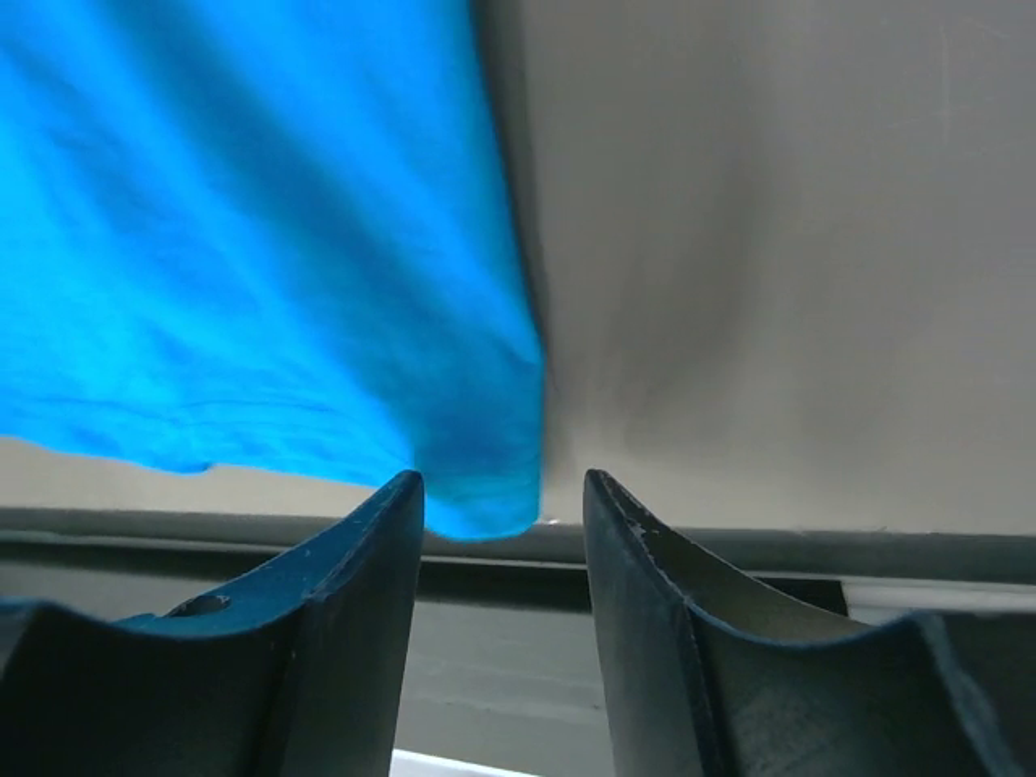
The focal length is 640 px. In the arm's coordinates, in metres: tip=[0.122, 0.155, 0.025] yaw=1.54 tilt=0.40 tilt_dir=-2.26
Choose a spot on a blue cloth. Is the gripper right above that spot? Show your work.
Blue cloth: at (264, 271)
Where the gripper would land: (510, 461)
Gap right in the picture ≈ -0.059 m
Gap up in the picture ≈ 0.041 m
Picture right, in the arm's axes = (cos(yaw), sin(yaw)) = (cos(1.54), sin(1.54)) = (0.031, 1.000)
Picture up, in the arm's axes = (-sin(yaw), cos(yaw)) = (-1.000, 0.031)
Move = gap right × picture right + gap up × picture up = -0.059 × (0.031, 1.000) + 0.041 × (-1.000, 0.031) = (-0.043, -0.058) m
New position = tip + move = (0.122, 0.155) + (-0.043, -0.058) = (0.079, 0.097) m
Distance to move = √((-0.043)² + (-0.058)²) = 0.072 m
Lined up (within 0.02 m)? 0.072 ≥ 0.02, so no
